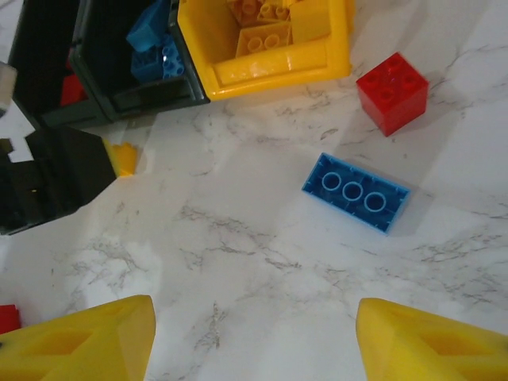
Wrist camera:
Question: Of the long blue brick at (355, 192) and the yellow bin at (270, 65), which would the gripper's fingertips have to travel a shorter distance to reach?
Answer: The long blue brick.

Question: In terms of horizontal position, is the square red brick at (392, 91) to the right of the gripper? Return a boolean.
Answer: True

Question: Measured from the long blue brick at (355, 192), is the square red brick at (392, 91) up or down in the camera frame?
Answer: Up.

